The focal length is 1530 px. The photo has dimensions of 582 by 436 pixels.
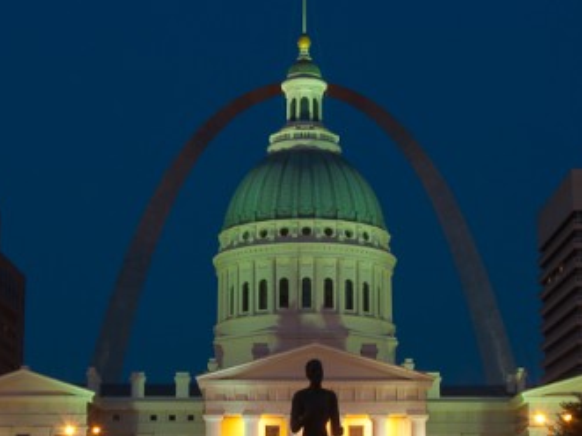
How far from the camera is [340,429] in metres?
41.0

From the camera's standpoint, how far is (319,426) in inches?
1582

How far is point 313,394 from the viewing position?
40245 mm

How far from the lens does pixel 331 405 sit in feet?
133
